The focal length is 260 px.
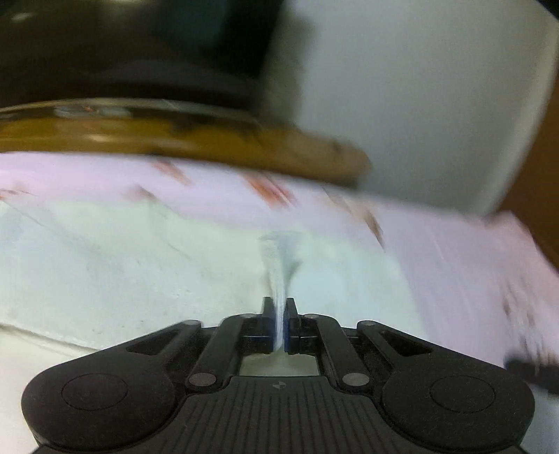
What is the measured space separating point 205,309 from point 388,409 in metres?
0.16

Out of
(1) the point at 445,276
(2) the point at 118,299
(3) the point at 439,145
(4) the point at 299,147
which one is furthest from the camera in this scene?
(3) the point at 439,145

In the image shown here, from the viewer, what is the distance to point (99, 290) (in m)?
0.16

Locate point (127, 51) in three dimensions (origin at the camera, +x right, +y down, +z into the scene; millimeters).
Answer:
(-424, -526, 478)

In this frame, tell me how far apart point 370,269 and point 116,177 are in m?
0.33

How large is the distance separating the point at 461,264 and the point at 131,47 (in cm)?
93.2

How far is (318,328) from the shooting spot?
97 mm

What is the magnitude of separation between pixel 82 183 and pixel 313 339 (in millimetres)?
314

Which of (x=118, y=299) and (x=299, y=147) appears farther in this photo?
(x=299, y=147)

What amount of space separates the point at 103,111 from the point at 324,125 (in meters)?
0.82

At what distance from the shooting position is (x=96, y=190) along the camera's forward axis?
244 millimetres

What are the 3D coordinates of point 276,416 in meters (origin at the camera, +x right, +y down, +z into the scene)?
(-0.001, 0.038, 0.049)

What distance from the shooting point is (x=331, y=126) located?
997mm

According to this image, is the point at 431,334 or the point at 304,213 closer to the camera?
the point at 431,334

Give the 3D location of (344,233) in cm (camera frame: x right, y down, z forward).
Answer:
(8.0, -1.3, 33.2)

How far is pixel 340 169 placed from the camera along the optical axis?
79.2 centimetres

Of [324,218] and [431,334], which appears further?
[324,218]

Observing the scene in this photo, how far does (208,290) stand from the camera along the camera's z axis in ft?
0.65

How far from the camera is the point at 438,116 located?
3.279 feet

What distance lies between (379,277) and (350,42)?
95.6 cm

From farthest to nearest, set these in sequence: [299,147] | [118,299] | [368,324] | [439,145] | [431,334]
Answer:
1. [439,145]
2. [299,147]
3. [431,334]
4. [118,299]
5. [368,324]

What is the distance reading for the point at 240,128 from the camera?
738mm

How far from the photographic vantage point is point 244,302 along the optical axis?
20.1 centimetres
